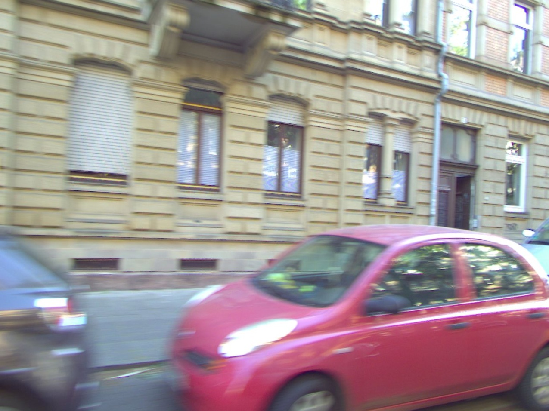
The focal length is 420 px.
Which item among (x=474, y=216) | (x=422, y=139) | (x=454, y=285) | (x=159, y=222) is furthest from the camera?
(x=474, y=216)

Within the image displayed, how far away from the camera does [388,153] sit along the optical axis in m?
10.4

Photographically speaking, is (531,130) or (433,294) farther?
(531,130)

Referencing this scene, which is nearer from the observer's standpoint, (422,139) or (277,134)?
(277,134)

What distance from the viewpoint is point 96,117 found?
296 inches

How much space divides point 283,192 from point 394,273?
5.36 meters

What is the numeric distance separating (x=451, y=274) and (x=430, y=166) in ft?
25.9

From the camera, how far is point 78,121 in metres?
7.29

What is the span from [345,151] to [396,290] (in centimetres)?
590

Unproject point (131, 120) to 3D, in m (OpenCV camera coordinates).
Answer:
(-2.59, -1.48, 7.57)

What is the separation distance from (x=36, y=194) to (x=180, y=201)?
2495mm

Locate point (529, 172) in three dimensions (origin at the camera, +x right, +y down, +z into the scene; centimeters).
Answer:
(745, -92, 1314)

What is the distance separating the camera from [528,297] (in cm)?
377

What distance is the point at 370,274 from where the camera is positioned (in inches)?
120

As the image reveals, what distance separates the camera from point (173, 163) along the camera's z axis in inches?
313

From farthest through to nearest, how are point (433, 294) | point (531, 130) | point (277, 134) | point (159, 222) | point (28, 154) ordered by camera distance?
point (531, 130) → point (277, 134) → point (159, 222) → point (28, 154) → point (433, 294)

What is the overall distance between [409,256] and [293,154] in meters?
6.47

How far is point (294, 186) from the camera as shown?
968 cm

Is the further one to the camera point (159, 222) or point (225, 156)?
point (225, 156)

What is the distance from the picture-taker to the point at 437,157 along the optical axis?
1146cm

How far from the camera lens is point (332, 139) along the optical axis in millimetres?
9708

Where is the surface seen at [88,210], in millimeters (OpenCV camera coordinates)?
(-3298, 88, 7256)

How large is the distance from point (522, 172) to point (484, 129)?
7.11ft
